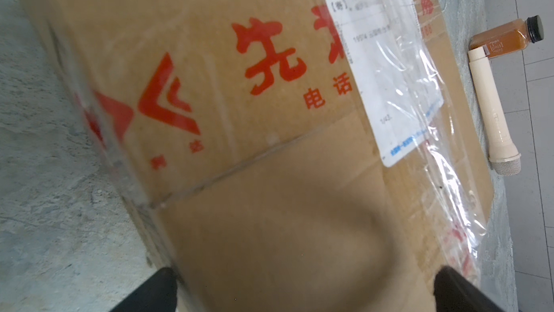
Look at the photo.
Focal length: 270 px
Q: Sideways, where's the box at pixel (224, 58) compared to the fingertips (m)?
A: Left: 0.022 meters.
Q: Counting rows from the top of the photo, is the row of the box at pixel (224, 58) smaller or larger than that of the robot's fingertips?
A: Smaller.
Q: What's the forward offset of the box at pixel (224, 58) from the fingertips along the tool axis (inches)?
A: ~0.6 inches.
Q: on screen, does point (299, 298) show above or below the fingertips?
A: Below.
